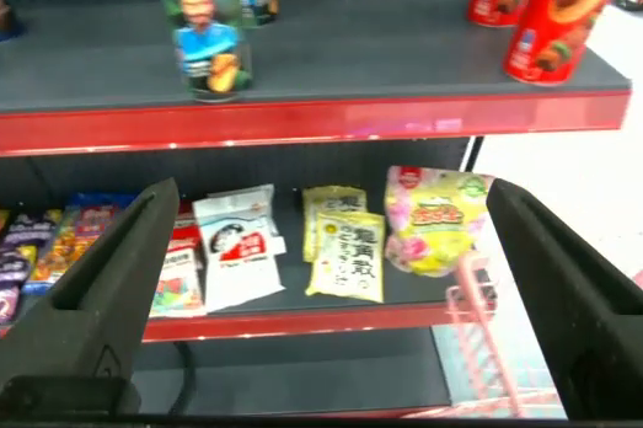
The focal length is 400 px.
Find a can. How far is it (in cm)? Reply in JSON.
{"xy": [560, 17], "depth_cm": 36.8}
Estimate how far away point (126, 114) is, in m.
0.391
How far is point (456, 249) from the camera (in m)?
0.718
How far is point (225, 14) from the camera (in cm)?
34.6
